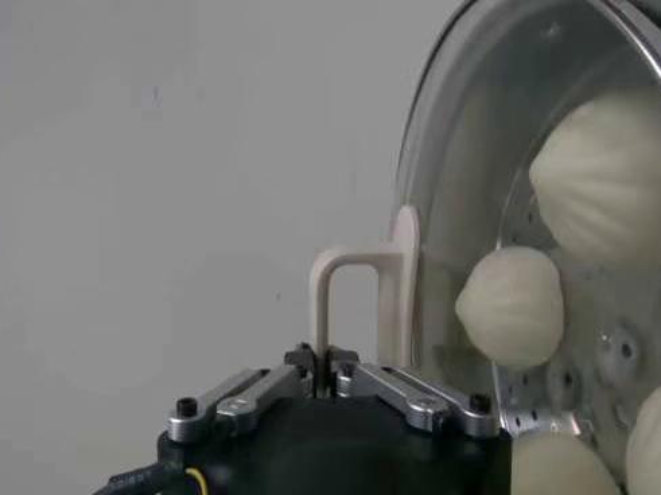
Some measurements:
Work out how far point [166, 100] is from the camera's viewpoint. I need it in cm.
~45.9 centimeters
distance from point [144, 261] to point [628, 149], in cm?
~45.5 centimeters
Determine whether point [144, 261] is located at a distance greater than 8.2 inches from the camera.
yes
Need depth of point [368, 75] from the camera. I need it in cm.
~47.3 centimeters
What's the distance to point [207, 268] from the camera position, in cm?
~49.8 centimeters
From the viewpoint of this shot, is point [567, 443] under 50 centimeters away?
yes
